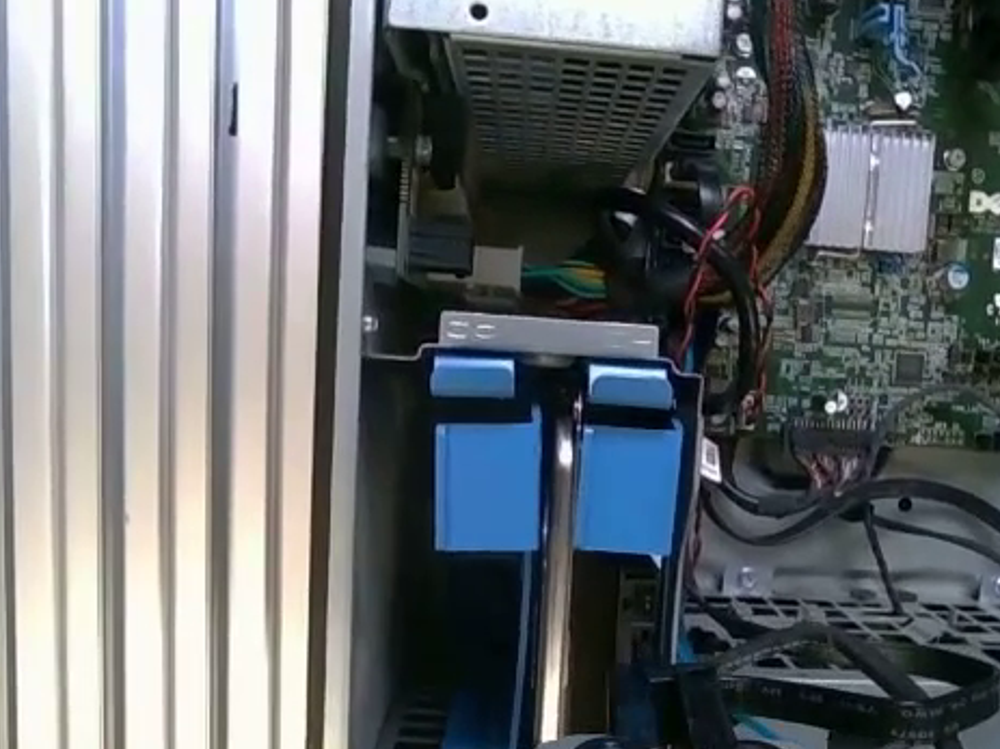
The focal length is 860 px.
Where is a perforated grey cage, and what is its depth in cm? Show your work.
Pixel: (582, 46)
Edges: (443, 49), (720, 49)
Apparent size = 720 − 443 = 277 px
True size ≈ 5.3 cm
Depth = focal length × true size ÷ apparent size = 860 × 5.3 ÷ 277 = 16.5 cm
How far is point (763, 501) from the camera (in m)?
0.32
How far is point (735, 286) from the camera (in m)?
0.24
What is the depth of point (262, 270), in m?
0.31
